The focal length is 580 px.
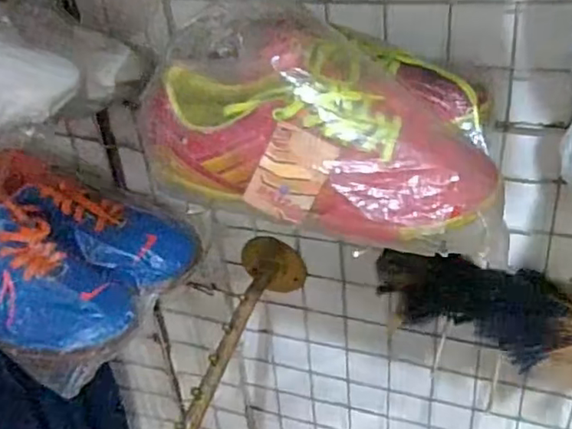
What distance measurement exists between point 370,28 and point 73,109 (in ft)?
0.785

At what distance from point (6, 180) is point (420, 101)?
41.8 centimetres

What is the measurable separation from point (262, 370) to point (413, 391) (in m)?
0.199

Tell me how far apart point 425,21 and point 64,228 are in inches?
14.51

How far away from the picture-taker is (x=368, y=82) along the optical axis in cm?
39.7

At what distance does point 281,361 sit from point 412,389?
0.552 feet

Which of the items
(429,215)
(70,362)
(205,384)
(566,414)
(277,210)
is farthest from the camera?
(566,414)

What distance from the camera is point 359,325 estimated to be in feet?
2.197

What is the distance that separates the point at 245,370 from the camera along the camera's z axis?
2.582 ft

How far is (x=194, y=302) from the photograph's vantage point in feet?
2.562

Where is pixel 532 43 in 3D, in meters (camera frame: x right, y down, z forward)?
(0.186, -0.129, 0.421)

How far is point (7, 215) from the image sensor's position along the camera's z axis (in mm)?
548

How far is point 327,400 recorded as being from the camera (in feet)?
2.484

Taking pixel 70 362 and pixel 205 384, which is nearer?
pixel 70 362

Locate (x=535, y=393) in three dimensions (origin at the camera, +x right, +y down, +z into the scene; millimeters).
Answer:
(272, 194, 630)

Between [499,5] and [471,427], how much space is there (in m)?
0.497

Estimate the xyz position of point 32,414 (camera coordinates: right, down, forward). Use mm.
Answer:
(-398, 313, 972)

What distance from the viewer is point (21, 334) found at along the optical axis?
50.7 cm

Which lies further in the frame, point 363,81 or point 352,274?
point 352,274

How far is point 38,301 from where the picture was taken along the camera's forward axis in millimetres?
508

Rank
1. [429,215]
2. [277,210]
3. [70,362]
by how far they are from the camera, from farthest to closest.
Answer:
[70,362], [277,210], [429,215]

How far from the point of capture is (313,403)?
779mm
